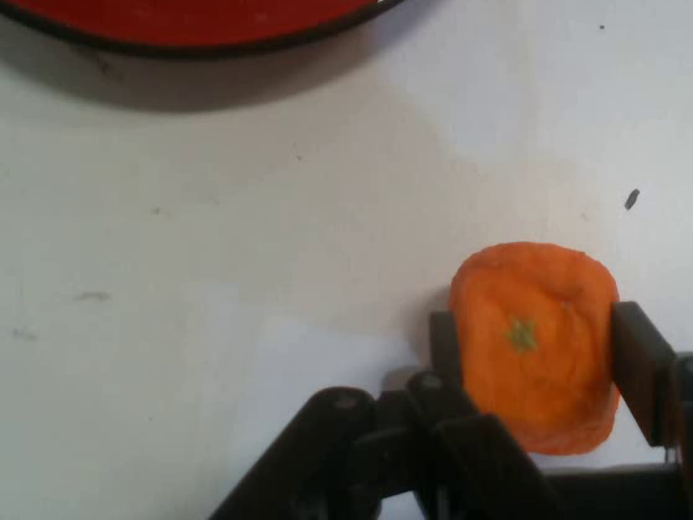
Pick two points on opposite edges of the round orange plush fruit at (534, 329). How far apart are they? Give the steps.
True span ≈ 5.2 cm
Edges: (534, 243), (534, 451)
Span in pixels = 451 − 243 = 208 px
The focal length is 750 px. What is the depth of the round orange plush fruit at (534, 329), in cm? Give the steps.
Depth = focal length × true span ÷ span in pixels = 750 × 5.2 ÷ 208 = 18.8 cm
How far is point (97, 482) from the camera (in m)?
0.243
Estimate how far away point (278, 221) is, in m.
0.261
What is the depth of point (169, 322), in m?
0.253
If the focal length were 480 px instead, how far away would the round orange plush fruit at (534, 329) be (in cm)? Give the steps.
Depth = focal length × true span ÷ span in pixels = 480 × 5.2 ÷ 208 = 12.0 cm
